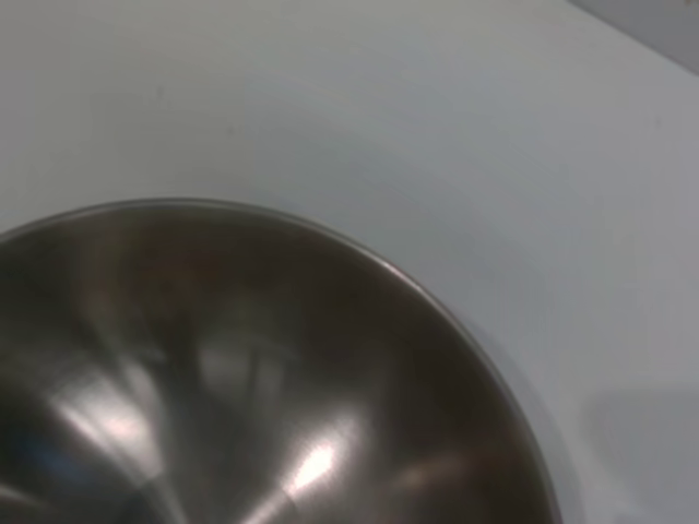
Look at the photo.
Prompt: how about the surface at x=552, y=272, is it farther than 20 centimetres from the camera
Return a boolean.
Response: True

Prompt: How far does the surface at x=26, y=142 lie from the point of view of this shot? No need to be exact. Spell it out.
Response: Thirty-three centimetres

Prompt: What distance is the surface at x=635, y=149 from the camera at? No need to be exact. Spell it out.
Response: Thirty-six centimetres

Prompt: Along the viewing direction, how far away is the surface at x=269, y=155? No need to be exact. Spell it out.
Response: Thirty-four centimetres

Prompt: Estimate depth: the surface at x=542, y=207. No need to be exact. Spell it out.
Response: Thirty-four centimetres

